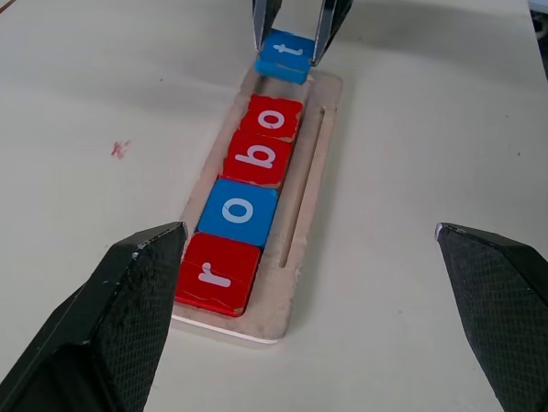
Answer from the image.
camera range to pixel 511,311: 0.07 metres
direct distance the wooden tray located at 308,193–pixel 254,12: 0.11 metres
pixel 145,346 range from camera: 0.07 metres
